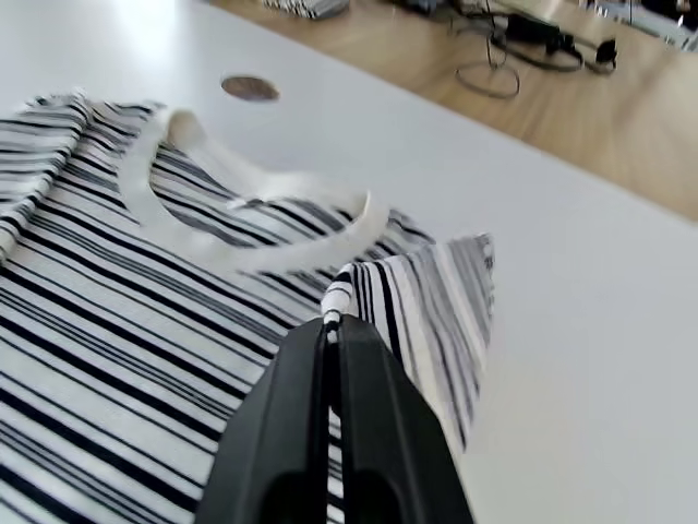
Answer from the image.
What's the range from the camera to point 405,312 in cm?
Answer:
Roughly 14 centimetres from the viewpoint.
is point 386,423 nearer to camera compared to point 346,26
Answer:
yes
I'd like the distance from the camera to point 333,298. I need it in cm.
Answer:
Roughly 12 centimetres from the viewpoint.
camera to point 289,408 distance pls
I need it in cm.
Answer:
Its depth is about 6 centimetres.
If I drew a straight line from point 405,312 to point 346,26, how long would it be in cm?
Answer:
I get 48 centimetres.
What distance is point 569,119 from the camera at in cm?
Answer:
The camera is 40 centimetres from point 569,119.
